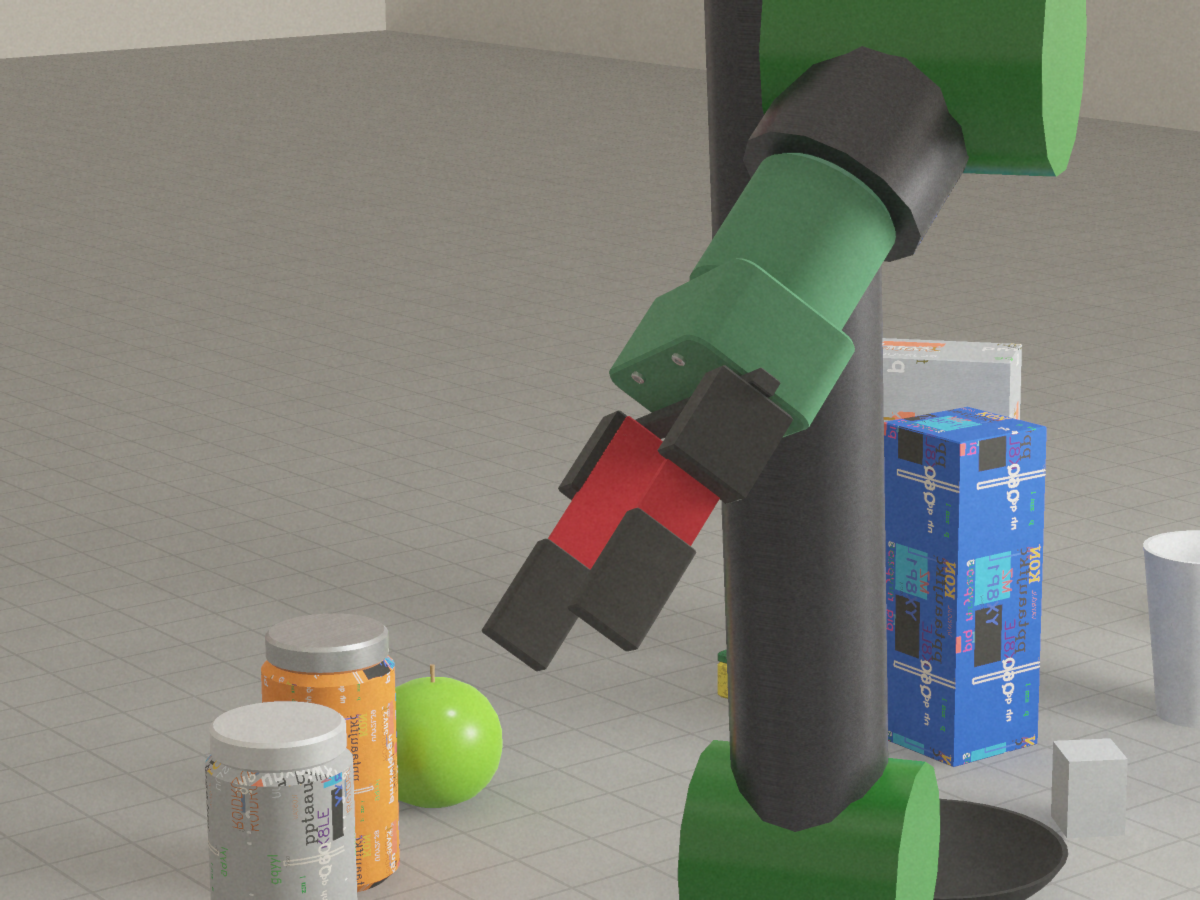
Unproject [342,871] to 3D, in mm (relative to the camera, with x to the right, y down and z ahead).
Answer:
(-125, 204, 1382)

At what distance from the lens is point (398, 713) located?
5.279 ft

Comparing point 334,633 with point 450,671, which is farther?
point 450,671

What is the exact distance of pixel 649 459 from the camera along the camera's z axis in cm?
96.8

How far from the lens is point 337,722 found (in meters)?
1.38

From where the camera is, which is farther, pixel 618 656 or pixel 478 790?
pixel 618 656

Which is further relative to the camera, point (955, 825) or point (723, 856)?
point (955, 825)

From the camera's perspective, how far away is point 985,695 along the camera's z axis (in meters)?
1.70

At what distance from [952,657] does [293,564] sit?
0.63m

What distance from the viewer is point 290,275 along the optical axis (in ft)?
10.97

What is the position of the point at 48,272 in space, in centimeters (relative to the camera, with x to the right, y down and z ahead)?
(-65.3, -21.0, 337.8)

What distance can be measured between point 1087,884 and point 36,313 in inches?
73.68

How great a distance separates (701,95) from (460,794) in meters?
3.59

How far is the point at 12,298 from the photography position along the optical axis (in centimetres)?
321.5

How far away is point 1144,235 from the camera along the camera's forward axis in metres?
3.57

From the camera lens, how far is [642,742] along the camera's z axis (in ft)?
5.72

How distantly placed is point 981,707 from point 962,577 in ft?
0.28
